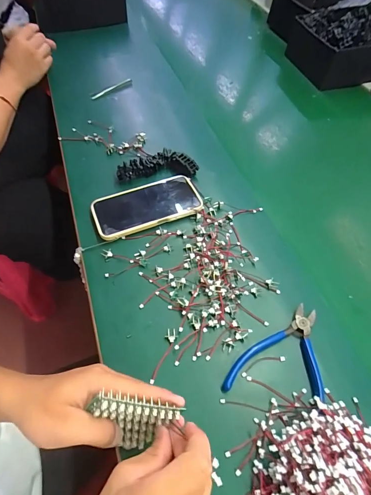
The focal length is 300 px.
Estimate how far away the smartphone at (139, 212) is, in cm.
48.7
